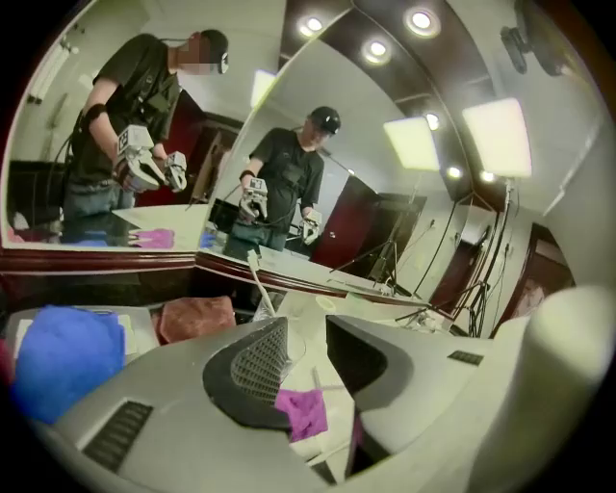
> From this vantage point, how far off is the white toothbrush at (256,278)? Reply in plain English.
The white toothbrush at (256,278) is at a depth of 30.3 cm.
> How far off is the spot at (431,278) from whoever took this picture? Reply in plain English.
Relative to the camera, the spot at (431,278) sits at a depth of 115.2 cm.
> Tell me which of the spot at (416,157) and the spot at (221,328) is more distant from the lens. Reply in plain English.
Of the spot at (416,157) and the spot at (221,328), the more remote from the camera is the spot at (416,157).
> Figure out whether the spot at (227,267) or the spot at (297,238) is nearer the camera. Reply in plain English.
Between the spot at (297,238) and the spot at (227,267), the lens is nearest to the spot at (227,267).
> depth of the spot at (408,221)
Reply in plain English.
The camera sees the spot at (408,221) at a depth of 153.9 cm.
> Give me the range from the camera to the spot at (351,122). Reply in plain English.
The spot at (351,122) has a depth from the camera of 118.9 cm.
